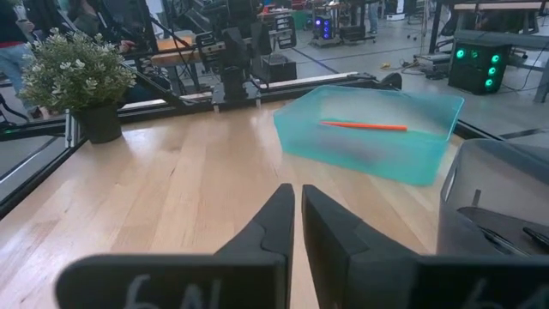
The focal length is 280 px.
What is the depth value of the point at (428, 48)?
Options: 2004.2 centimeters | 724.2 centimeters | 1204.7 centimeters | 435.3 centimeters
435.3 centimeters
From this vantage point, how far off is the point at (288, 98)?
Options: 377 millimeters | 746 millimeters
746 millimeters
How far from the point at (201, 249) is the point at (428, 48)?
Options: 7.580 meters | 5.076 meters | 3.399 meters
5.076 meters
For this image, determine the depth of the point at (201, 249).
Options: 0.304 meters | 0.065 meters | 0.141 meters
0.304 meters
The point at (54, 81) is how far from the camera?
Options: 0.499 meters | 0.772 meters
0.499 meters
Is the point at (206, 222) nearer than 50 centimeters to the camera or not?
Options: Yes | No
Yes
